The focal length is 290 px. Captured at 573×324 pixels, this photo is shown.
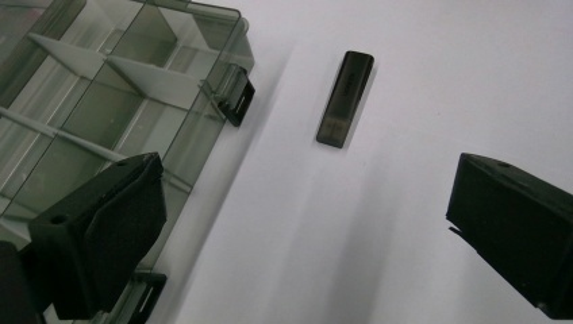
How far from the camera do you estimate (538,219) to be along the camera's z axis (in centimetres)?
6.2

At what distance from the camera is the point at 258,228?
15.6 centimetres

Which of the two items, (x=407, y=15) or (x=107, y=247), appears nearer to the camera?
(x=107, y=247)

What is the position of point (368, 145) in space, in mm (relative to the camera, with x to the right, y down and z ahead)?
(47, -9, 165)

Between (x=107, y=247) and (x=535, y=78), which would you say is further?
(x=535, y=78)

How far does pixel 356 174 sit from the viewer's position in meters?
0.160

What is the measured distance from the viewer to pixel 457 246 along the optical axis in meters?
0.141

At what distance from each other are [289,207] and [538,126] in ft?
0.465

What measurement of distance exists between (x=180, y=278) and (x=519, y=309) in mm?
160

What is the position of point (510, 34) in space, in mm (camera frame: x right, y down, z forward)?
(140, -79, 180)

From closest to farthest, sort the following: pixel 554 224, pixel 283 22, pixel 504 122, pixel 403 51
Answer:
pixel 554 224 < pixel 504 122 < pixel 403 51 < pixel 283 22

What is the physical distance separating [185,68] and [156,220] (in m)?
0.147

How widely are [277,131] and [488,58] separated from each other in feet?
0.444

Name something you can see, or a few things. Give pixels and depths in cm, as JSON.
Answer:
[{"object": "stick", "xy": [346, 97], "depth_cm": 17.0}]

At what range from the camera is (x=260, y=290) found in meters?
0.145

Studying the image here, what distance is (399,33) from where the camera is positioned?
0.191 meters

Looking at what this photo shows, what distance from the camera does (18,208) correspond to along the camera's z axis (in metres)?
0.141

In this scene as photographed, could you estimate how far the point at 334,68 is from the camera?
18.7 cm
